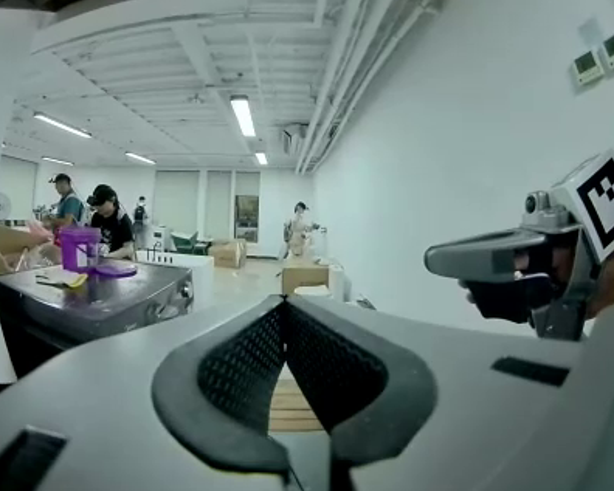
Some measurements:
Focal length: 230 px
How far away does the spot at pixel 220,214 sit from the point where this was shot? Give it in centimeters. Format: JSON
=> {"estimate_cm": 491.3}
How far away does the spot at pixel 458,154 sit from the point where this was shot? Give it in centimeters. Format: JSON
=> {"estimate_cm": 104.3}
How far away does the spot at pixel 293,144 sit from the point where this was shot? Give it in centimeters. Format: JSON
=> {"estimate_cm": 379.5}
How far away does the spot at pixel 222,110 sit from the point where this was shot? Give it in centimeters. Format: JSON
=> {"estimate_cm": 248.2}
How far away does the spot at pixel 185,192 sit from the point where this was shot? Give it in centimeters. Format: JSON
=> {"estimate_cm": 472.1}
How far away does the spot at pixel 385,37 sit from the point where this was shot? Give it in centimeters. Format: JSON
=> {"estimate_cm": 119.6}
